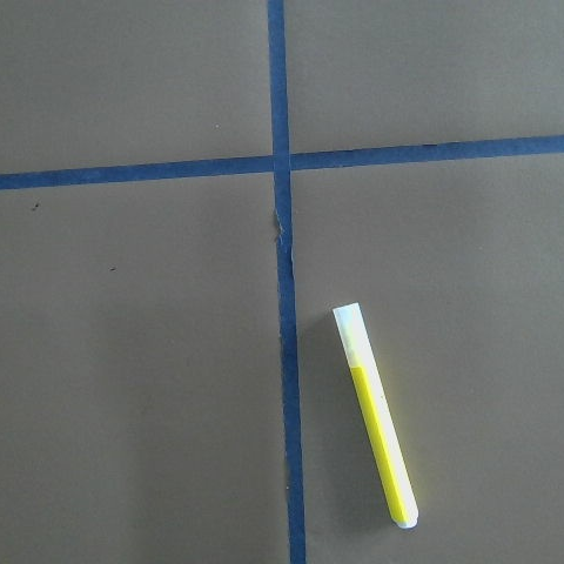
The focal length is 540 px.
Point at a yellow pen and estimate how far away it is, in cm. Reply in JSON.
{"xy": [388, 455], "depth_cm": 31.6}
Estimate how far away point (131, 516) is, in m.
0.34
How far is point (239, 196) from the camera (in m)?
0.34
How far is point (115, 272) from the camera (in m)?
0.34
